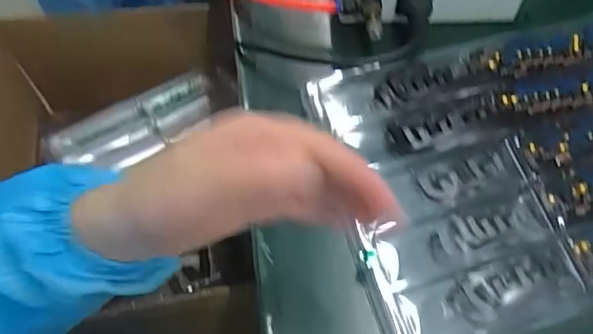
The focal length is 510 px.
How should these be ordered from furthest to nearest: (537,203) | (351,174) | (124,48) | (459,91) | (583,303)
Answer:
1. (124,48)
2. (459,91)
3. (537,203)
4. (583,303)
5. (351,174)

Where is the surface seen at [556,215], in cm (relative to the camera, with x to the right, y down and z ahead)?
(18.6, 3.5, 34.4)

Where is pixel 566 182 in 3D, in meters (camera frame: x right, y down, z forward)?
(0.199, 0.011, 0.356)

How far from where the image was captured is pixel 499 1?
0.43 metres

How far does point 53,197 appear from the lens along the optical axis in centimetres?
27.3

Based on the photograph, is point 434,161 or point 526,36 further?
point 526,36

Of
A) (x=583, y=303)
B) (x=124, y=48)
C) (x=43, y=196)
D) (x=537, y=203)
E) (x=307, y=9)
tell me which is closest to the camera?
(x=43, y=196)

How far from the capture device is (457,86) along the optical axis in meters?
0.39

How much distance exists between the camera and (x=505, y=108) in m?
0.39

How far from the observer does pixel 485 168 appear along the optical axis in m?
0.36

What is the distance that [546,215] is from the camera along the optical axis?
0.34 metres

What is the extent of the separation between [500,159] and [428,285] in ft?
0.37

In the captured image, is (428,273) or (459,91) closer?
(428,273)

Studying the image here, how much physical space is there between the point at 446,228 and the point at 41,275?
24.1 centimetres

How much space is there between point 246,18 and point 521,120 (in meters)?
0.26

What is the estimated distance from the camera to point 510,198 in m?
0.35

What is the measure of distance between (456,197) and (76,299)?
0.803 ft

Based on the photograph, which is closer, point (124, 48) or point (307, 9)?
point (307, 9)

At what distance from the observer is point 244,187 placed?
0.22 meters

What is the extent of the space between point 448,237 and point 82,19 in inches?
22.61

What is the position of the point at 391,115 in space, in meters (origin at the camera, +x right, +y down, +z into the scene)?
(0.073, -0.039, 0.387)

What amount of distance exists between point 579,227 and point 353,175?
21.4cm

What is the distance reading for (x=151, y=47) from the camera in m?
0.75
